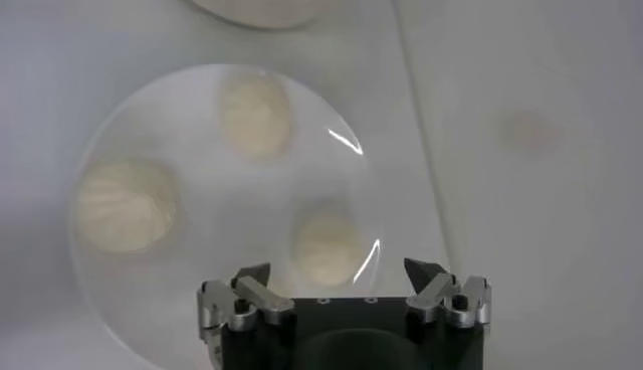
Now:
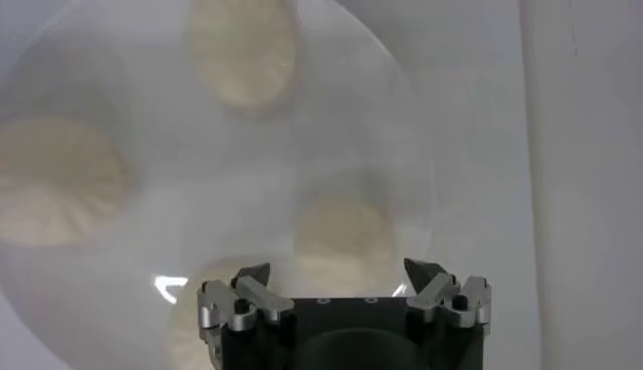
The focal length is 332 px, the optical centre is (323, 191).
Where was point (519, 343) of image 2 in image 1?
hidden
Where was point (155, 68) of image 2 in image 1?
[198, 127]
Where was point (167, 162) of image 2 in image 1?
[205, 191]
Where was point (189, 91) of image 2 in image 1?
[220, 143]
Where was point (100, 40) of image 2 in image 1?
[166, 108]
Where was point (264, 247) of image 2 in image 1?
[274, 252]
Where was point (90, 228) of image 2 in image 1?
[152, 239]
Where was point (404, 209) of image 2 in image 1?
[363, 222]
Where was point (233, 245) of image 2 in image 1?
[252, 251]
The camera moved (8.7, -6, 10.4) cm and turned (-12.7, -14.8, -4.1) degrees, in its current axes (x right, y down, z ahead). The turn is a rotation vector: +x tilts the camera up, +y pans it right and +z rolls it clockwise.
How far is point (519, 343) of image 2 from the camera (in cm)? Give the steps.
Same point in image 1: hidden, so can't triangulate
Estimated depth ≈ 33.5 cm
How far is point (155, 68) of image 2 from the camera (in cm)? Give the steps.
Same point in image 1: (198, 127)
Lens distortion: small
Corrected for the turn = (198, 127) rotated by (12.7, 14.8, 4.1) degrees = (291, 46)
Shift in x = 291 - 155 = 136 px
Pixels from centre = 291 - 323 = -32 px
Depth = (focal length * move right - pixels from centre * move ahead) / shift = (332 * 8.7 - (-32) * 10.4) / 136 = (2888.4 - (-332.8)) / 136 = 3221.2 / 136 = 23.7 cm
